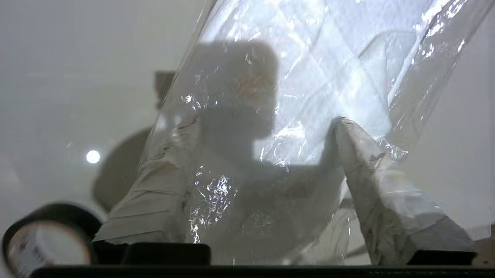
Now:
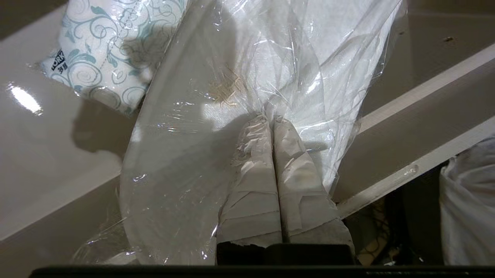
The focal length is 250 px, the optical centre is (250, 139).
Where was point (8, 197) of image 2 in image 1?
out of view
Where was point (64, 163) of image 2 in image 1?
out of view
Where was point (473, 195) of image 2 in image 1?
out of view
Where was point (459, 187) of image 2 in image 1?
out of view
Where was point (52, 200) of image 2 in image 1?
out of view
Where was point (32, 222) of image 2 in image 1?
out of view
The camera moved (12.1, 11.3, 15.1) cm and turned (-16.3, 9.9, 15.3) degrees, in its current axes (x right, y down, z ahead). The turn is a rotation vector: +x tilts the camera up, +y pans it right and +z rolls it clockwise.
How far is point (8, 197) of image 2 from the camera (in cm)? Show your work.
Same point in image 1: out of view, so can't triangulate
Depth by eye: about 31.4 cm
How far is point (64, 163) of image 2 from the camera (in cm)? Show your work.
Same point in image 1: out of view, so can't triangulate
Depth by eye: about 31.2 cm
